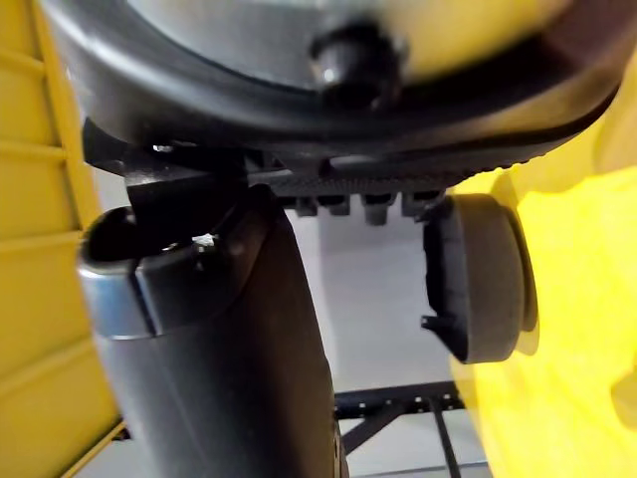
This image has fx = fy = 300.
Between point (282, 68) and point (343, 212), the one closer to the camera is point (282, 68).
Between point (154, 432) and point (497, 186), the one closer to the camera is point (154, 432).
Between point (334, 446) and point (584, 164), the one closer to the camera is point (334, 446).
